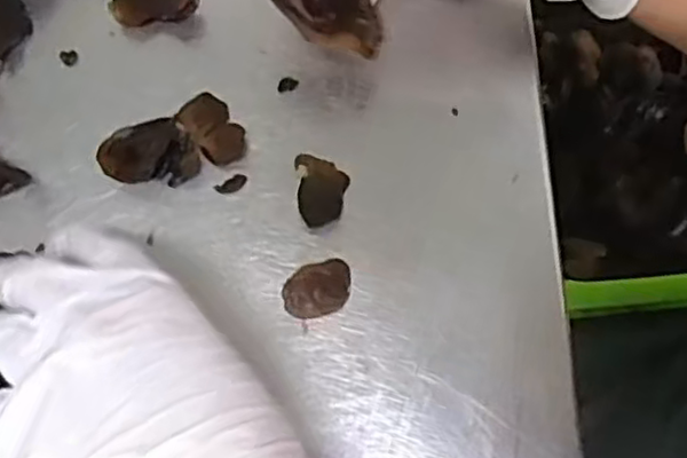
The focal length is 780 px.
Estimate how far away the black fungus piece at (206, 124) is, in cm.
37.8
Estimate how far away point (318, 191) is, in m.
0.358
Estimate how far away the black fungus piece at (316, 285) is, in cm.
35.1
